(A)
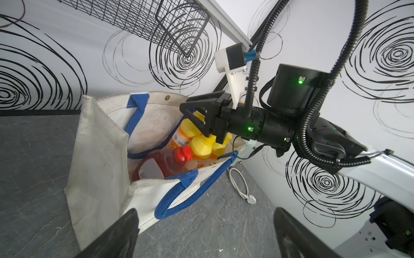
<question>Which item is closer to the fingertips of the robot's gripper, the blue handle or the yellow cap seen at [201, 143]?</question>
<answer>blue handle</answer>
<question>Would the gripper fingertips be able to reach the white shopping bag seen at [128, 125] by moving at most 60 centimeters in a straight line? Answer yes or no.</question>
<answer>Yes</answer>
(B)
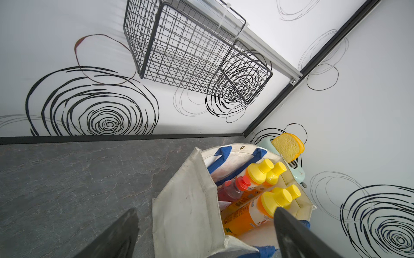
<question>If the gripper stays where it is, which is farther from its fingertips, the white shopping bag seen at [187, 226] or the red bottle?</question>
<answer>red bottle</answer>
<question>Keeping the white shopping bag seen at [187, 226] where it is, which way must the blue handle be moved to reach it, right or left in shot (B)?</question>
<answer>left</answer>
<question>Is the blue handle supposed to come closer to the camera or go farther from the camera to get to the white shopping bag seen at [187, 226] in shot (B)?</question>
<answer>closer</answer>
